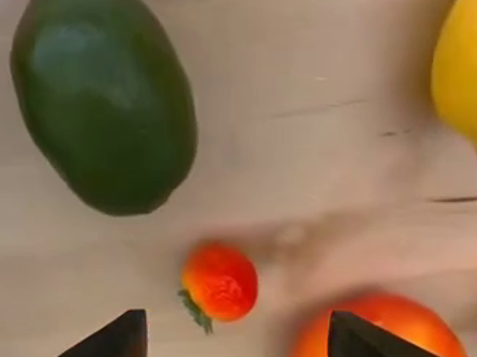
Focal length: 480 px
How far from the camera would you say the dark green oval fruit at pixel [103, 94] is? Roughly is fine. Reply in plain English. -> Estimated at 5 inches.
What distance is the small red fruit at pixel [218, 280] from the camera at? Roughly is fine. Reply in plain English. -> Approximately 8 inches.
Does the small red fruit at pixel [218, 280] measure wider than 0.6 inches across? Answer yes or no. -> yes
